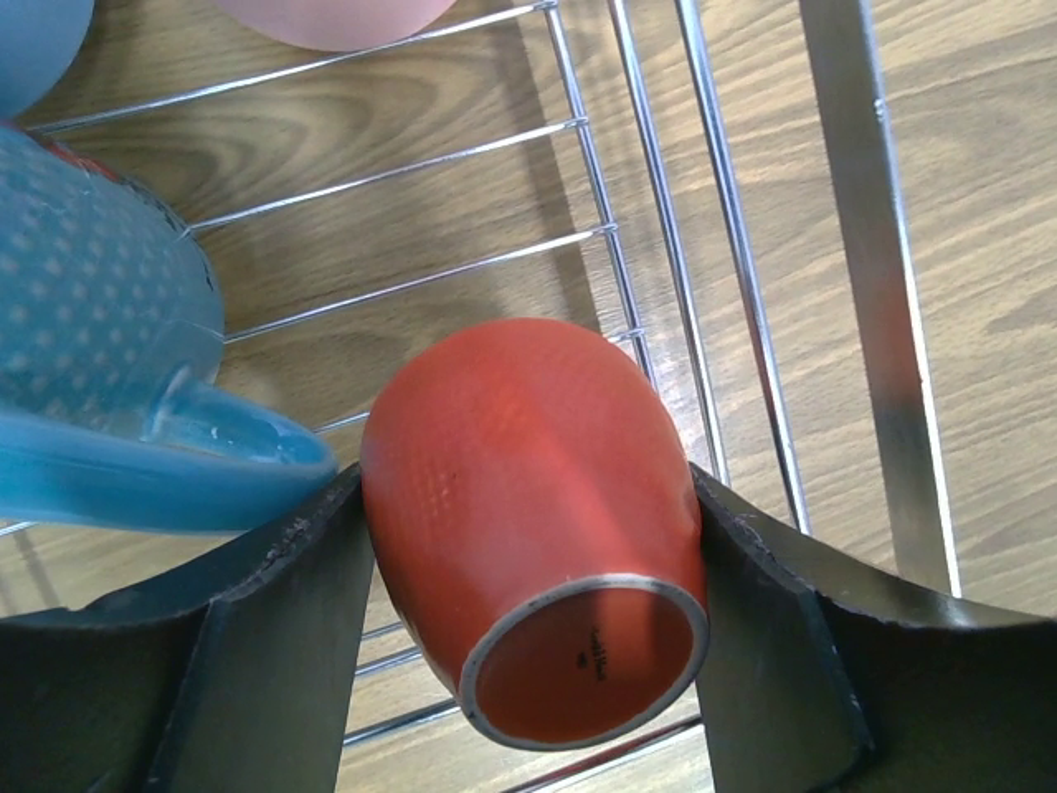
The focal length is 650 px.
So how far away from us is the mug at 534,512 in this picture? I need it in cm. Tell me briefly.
The mug at 534,512 sits 10.1 centimeters from the camera.
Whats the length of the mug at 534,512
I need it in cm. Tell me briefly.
In the real world, the longest dimension of the mug at 534,512 is about 8.1 centimeters.
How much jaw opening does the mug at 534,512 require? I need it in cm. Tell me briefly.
Edge to edge, the mug at 534,512 spans 5.8 centimeters.
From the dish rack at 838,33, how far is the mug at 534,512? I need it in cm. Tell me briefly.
The Euclidean distance from the dish rack at 838,33 to the mug at 534,512 measures 8.6 centimeters.
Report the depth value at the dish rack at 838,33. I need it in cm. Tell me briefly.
The dish rack at 838,33 has a depth from the camera of 9.6 centimeters.
